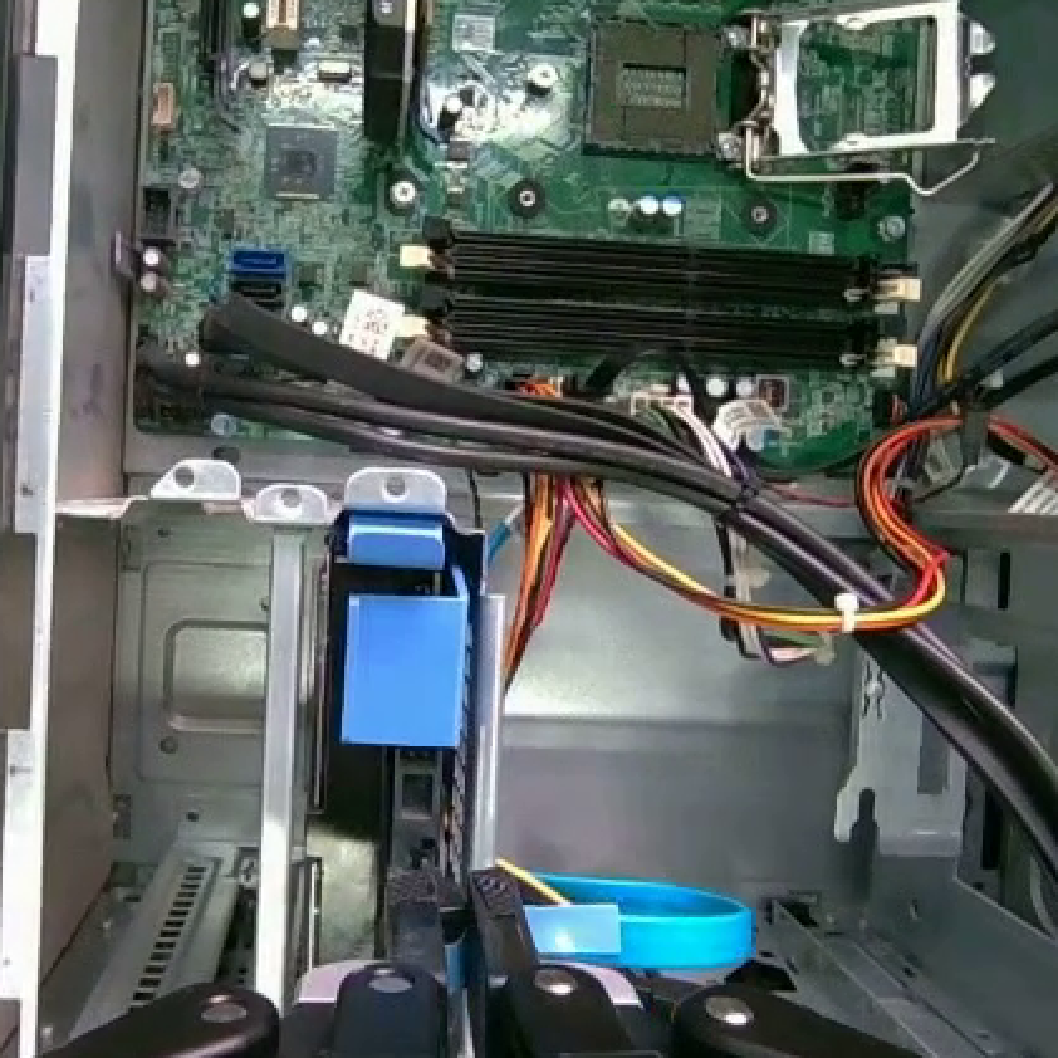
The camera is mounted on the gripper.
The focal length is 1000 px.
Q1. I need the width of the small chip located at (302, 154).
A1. I'd say 2.1 cm.

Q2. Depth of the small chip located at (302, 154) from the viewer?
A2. The small chip located at (302, 154) sits about 30.7 cm away.

